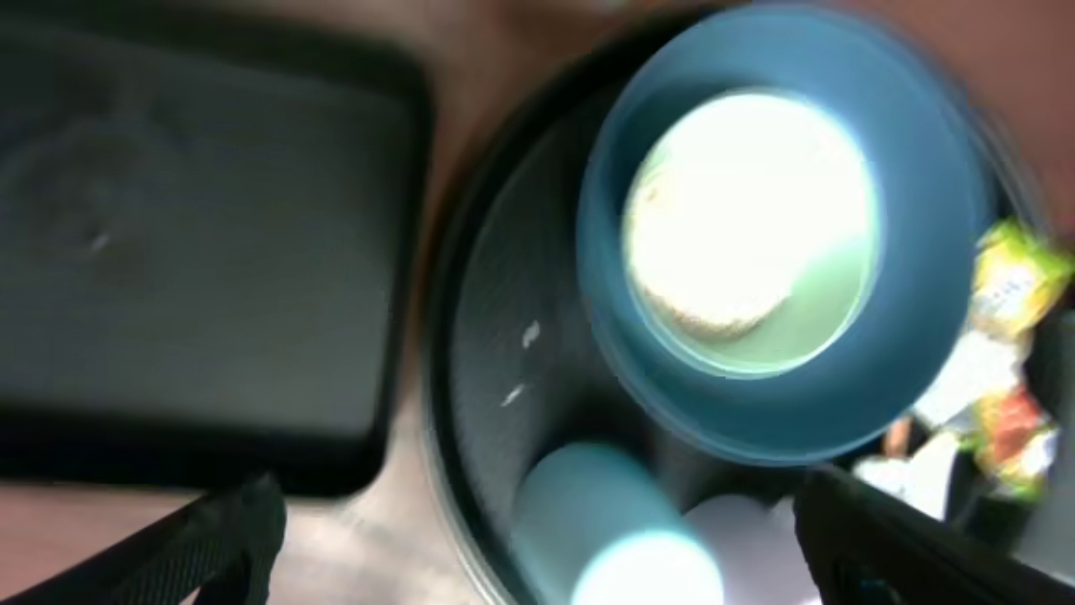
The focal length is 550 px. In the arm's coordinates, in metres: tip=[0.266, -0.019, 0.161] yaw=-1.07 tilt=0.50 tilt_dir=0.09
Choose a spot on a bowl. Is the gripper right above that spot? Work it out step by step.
Bowl: pixel (778, 395)
Where the gripper would land: (464, 373)
Gap right in the picture ≈ 0.156 m
Gap up in the picture ≈ -0.011 m
Picture right, in the arm's axes = (cos(yaw), sin(yaw)) = (cos(-1.07), sin(-1.07)) = (0.480, -0.877)
Picture up, in the arm's axes = (-sin(yaw), cos(yaw)) = (0.877, 0.480)
Move = gap right × picture right + gap up × picture up = 0.156 × (0.480, -0.877) + (-0.011) × (0.877, 0.480) = (0.065, -0.142) m
New position = tip + move = (0.266, -0.019) + (0.065, -0.142) = (0.331, -0.161) m
Distance to move = √(0.065² + (-0.142)²) = 0.156 m
Lined up (within 0.02 m)? 0.156 ≥ 0.02, so no
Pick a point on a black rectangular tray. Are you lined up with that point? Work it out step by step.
Black rectangular tray: pixel (214, 133)
Where the gripper would land: (464, 373)
Gap right in the picture ≈ -0.110 m
Gap up in the picture ≈ 0.106 m
Picture right, in the arm's axes = (cos(yaw), sin(yaw)) = (cos(-1.07), sin(-1.07)) = (0.480, -0.877)
Picture up, in the arm's axes = (-sin(yaw), cos(yaw)) = (0.877, 0.480)
Move = gap right × picture right + gap up × picture up = -0.110 × (0.480, -0.877) + 0.106 × (0.877, 0.480) = (0.040, 0.147) m
New position = tip + move = (0.266, -0.019) + (0.040, 0.147) = (0.306, 0.128) m
Distance to move = √(0.040² + 0.147²) = 0.152 m
Lined up (within 0.02 m)? 0.152 ≥ 0.02, so no
